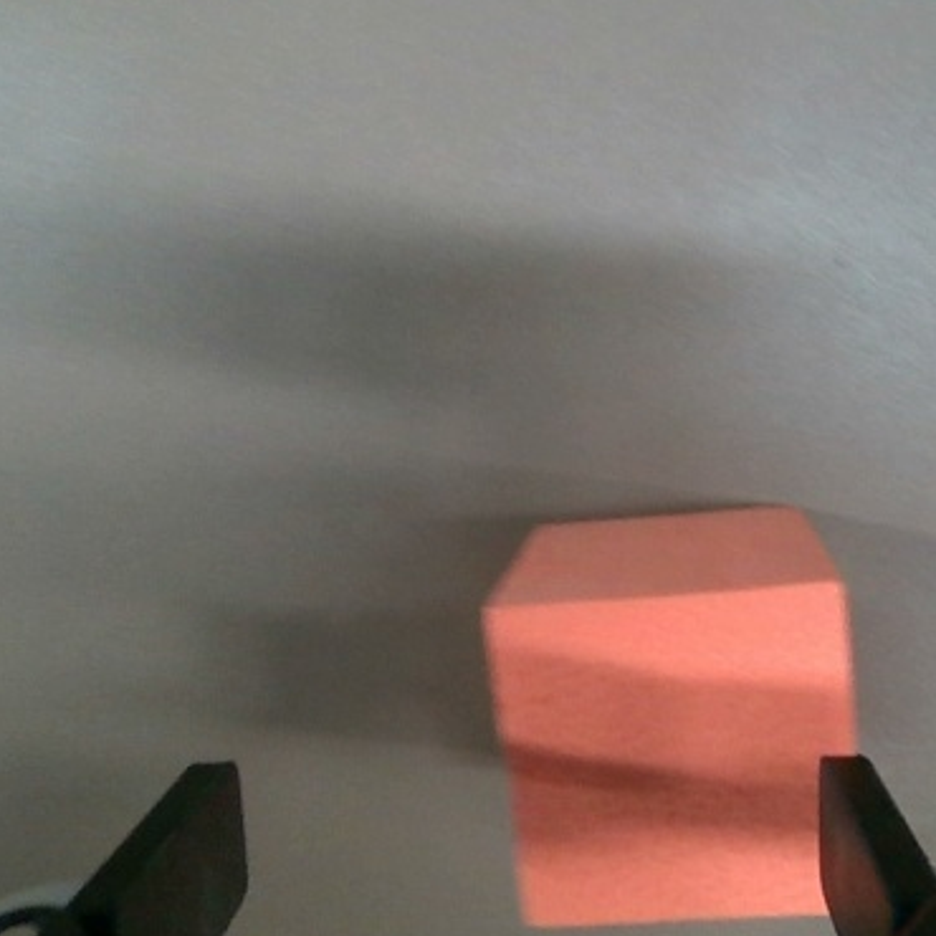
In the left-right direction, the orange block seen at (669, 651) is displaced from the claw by 23mm to the right.
